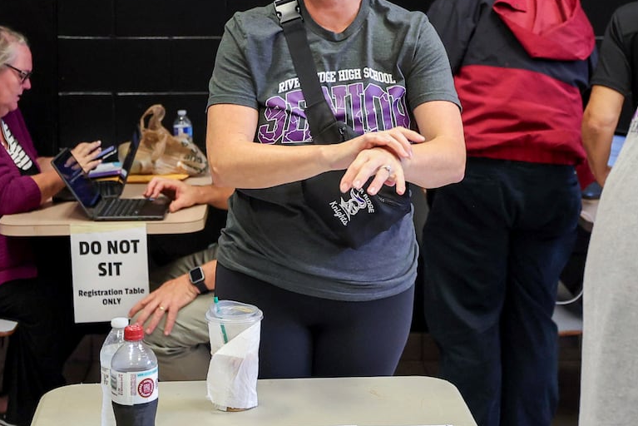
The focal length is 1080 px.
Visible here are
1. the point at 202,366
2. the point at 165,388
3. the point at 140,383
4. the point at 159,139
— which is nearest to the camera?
the point at 140,383

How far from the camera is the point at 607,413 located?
1.28 metres

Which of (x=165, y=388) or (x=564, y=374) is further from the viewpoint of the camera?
(x=564, y=374)

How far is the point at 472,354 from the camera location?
11.5 ft

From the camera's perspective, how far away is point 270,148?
2.12 m

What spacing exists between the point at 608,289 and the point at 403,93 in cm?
105

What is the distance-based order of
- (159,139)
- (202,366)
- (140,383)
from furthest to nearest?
1. (159,139)
2. (202,366)
3. (140,383)

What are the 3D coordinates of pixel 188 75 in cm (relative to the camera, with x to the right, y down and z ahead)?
(-54, -57, 447)

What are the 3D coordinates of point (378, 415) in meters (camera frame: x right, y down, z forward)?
(0.10, 0.34, 1.87)

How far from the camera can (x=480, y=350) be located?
3.51m

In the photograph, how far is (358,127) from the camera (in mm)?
2201

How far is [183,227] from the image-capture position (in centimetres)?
353

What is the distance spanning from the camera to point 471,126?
3.37 m

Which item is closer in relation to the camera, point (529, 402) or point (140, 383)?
point (140, 383)

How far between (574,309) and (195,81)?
1.76 meters

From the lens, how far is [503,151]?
11.0 feet

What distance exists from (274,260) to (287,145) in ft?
0.77

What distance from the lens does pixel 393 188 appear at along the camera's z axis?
7.14 feet

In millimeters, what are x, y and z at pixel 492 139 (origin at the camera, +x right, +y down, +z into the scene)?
(528, -227, 3340)

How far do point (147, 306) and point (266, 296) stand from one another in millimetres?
831

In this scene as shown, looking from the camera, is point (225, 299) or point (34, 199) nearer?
point (225, 299)

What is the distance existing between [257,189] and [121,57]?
241 cm

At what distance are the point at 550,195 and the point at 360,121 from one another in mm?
1354
